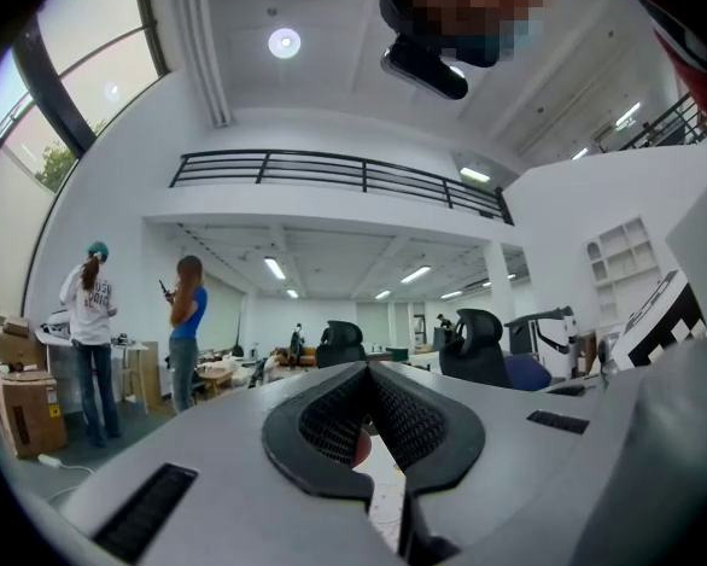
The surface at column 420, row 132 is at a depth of 2.9m.
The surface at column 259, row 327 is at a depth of 5.9m.
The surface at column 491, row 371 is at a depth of 0.6m.
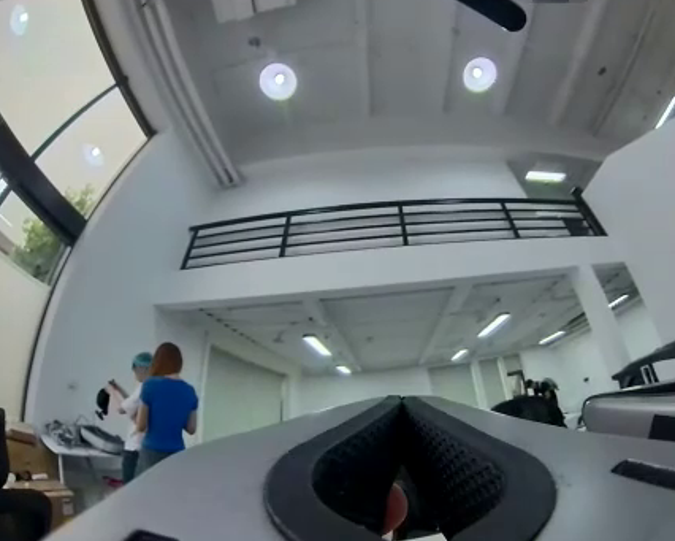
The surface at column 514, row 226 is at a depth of 2.5m.
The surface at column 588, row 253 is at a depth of 1.9m.
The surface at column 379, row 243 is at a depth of 2.8m.
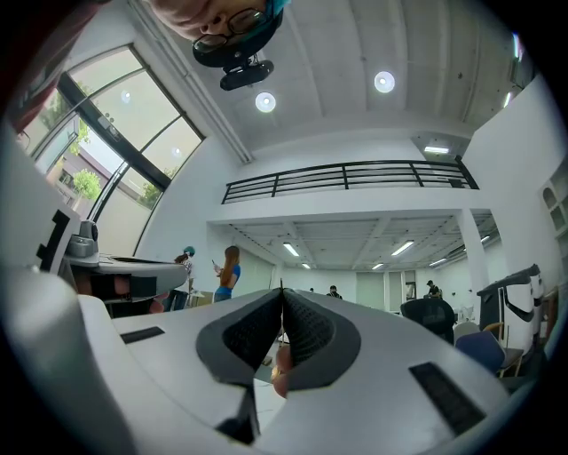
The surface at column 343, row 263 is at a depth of 5.3m.
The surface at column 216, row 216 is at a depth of 2.9m.
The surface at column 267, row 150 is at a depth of 3.7m.
